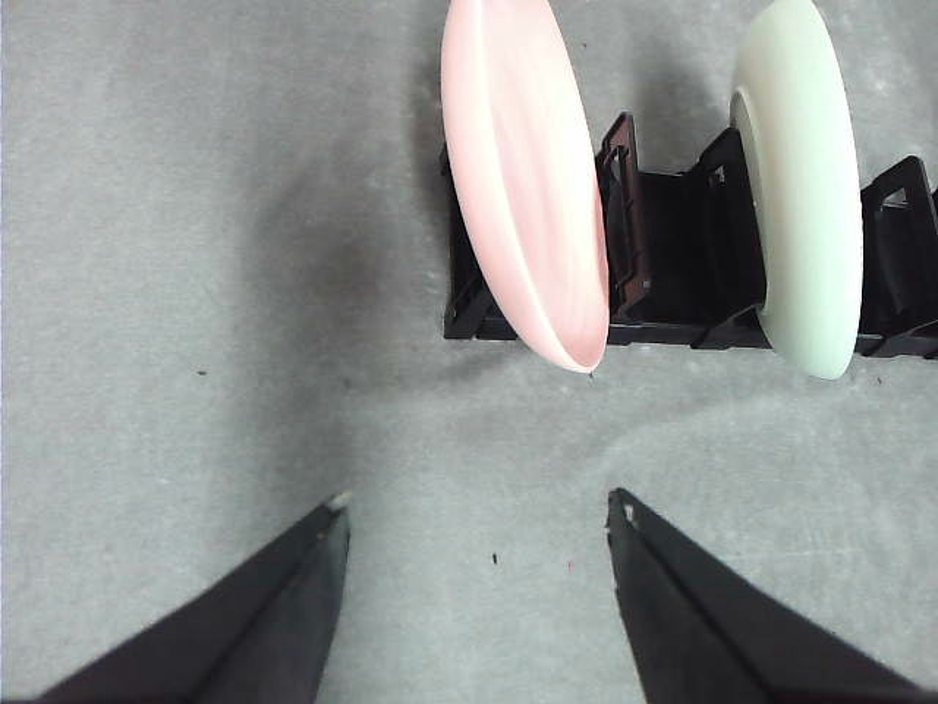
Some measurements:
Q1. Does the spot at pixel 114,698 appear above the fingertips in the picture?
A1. No.

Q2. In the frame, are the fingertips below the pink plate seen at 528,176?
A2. Yes.

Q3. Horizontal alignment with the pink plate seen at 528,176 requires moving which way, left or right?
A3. Right.

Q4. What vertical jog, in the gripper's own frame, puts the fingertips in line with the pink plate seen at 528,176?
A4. Up 1.5 in.

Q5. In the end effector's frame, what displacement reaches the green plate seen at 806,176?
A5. Right 5.3 in, up 1.6 in and forward 7.2 in.

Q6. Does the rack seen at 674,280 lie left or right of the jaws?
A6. Right.

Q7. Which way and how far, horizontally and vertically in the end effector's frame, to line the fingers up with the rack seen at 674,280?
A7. Right 4.8 in and down 1.4 in.

